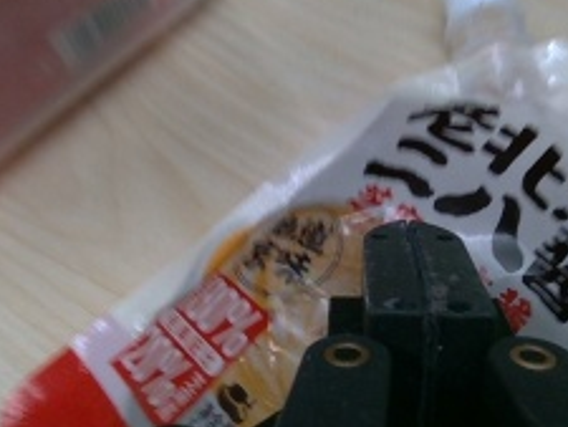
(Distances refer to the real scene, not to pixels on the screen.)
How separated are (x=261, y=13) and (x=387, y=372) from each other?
0.456ft

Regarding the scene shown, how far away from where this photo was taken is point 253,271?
0.119 meters

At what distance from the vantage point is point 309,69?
163mm

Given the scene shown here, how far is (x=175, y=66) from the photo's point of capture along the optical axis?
0.558 feet

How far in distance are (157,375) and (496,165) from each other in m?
0.087

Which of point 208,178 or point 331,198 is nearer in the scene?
point 331,198

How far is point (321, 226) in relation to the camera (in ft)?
0.398

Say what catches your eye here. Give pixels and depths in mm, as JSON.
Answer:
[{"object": "spouted pouch", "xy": [554, 198], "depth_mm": 120}]

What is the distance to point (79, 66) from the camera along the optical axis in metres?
0.153

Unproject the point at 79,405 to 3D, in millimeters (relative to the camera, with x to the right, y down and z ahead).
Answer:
(-41, 39, 115)

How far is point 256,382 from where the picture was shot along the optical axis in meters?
0.105

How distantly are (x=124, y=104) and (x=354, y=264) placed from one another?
90mm

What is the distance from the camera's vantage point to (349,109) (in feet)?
0.507

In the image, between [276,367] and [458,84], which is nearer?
[276,367]

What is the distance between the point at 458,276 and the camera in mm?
79

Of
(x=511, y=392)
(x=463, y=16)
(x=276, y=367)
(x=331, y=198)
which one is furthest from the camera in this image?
(x=463, y=16)

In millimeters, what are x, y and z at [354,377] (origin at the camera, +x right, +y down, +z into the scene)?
(9, 20, 65)
